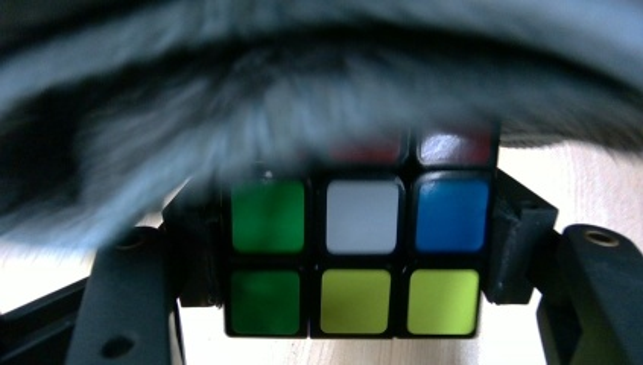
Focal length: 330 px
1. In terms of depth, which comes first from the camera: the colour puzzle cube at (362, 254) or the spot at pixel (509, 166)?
The colour puzzle cube at (362, 254).
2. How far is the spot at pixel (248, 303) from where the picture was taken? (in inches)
3.2 in.
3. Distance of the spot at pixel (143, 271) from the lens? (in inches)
2.4 in.
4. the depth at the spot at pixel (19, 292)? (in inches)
7.7 in.
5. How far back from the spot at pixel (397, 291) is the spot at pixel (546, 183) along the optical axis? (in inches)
3.2 in.
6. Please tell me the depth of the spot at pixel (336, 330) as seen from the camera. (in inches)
3.3 in.
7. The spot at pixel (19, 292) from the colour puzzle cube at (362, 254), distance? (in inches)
9.0 in.
